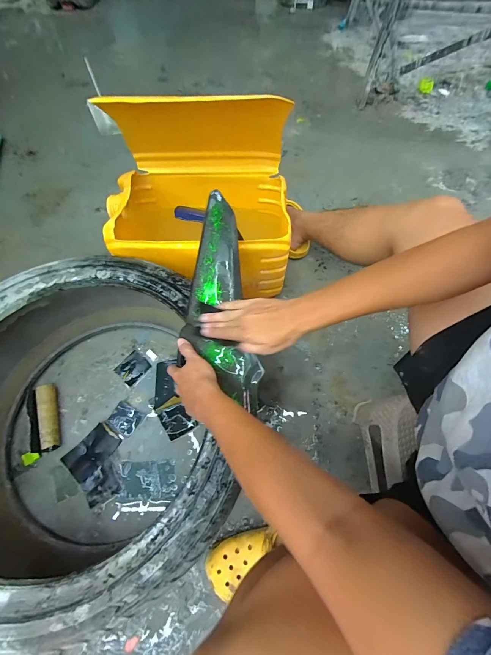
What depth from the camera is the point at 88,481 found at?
60.5 cm

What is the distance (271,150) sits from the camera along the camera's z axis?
0.645 meters

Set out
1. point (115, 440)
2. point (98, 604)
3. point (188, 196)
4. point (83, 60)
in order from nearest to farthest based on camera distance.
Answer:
point (98, 604), point (115, 440), point (188, 196), point (83, 60)

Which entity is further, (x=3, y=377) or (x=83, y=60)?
(x=83, y=60)

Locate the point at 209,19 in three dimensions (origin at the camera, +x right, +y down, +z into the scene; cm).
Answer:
(-17.2, -147.9, 137.8)

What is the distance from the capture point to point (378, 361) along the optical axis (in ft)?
2.370

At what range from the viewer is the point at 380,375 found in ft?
2.322

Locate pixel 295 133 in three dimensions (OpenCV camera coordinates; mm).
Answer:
(190, -745, 1100)

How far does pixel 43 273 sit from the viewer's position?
1.805ft

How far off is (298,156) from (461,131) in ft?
2.122

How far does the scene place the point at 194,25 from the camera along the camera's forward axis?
4.467 feet

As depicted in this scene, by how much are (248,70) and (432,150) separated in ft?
2.974

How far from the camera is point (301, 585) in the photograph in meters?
0.220

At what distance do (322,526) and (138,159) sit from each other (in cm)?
75.5

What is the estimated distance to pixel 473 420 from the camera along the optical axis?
27.1 centimetres

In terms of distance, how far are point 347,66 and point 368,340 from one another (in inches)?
53.10

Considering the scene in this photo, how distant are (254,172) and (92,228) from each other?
55.4 centimetres

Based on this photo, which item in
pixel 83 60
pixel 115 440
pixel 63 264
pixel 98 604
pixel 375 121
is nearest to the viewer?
pixel 98 604

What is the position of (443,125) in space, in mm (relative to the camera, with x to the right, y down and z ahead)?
(779, -794, 1127)

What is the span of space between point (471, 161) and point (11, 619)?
1.592 meters

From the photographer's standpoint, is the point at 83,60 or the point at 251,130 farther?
the point at 83,60

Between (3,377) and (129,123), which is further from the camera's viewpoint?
(3,377)

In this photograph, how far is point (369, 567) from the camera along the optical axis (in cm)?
17.8
